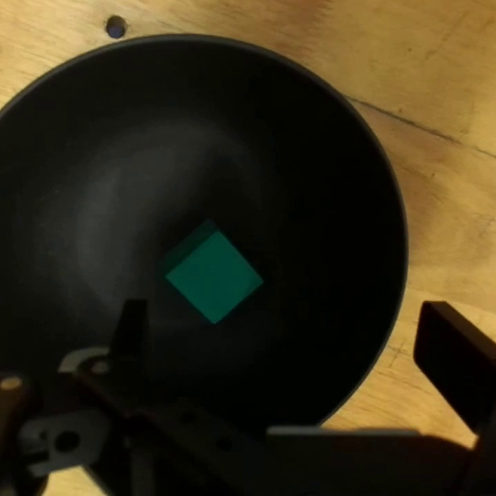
need width of the blue block at (215, 278)
I need it in cm.
3.9 centimeters
How far back from the lens is the black bowl at (22, 193) (cm)?
20.5 centimeters
Checking: how far is the blue block at (215, 278) from my camera right now (cm)?
22.2 centimeters
